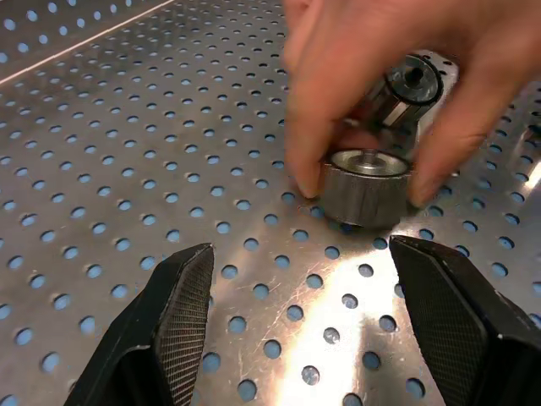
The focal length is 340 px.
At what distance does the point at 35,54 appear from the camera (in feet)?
0.857

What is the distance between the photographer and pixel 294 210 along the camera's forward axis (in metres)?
0.170

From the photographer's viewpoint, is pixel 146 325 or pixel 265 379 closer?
pixel 146 325

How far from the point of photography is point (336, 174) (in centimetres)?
14.5

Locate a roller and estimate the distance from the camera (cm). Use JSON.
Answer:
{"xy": [368, 186], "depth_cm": 14.0}

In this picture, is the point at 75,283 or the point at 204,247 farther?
the point at 75,283

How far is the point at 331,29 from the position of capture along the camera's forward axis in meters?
0.112

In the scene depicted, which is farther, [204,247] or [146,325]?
[204,247]

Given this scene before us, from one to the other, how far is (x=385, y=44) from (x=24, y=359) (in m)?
0.172

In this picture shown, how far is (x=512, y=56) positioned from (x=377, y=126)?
0.338 ft

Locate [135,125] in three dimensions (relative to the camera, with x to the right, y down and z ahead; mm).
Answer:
(-89, -52, 217)

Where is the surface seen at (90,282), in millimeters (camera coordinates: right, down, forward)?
(-80, 34, 146)

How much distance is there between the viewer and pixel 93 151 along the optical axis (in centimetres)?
20.1

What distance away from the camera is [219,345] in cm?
12.8

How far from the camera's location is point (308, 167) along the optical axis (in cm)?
14.7

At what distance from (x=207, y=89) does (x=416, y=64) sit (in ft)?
0.465

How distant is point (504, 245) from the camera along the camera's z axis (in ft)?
0.525

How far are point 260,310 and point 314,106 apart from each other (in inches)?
3.30
